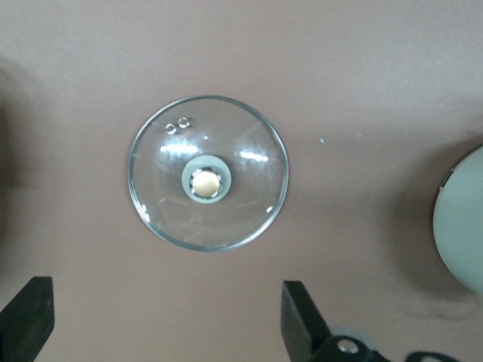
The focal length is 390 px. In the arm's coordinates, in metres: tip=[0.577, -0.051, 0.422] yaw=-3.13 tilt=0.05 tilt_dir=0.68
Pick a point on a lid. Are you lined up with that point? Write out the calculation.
Lid: at (207, 160)
Spot straight below the gripper: (196, 166)
Offset right in the picture ≈ 0.016 m
Offset up in the picture ≈ 0.007 m
Picture right, in the arm's axes = (cos(yaw), sin(yaw)) = (cos(-3.13), sin(-3.13)) = (-1.000, -0.012)
Picture up, in the arm's axes = (-sin(yaw), cos(yaw)) = (0.012, -1.000)
Move = offset right × picture right + offset up × picture up = 0.016 × (-1.000, -0.012) + 0.007 × (0.012, -1.000) = (-0.016, -0.007) m
Target = tip + move = (0.577, -0.051) + (-0.016, -0.007) = (0.561, -0.058) m
Distance to move = √((-0.016)² + (-0.007)²) = 0.017 m
Lined up (within 0.02 m)? 0.017 < 0.02, so yes
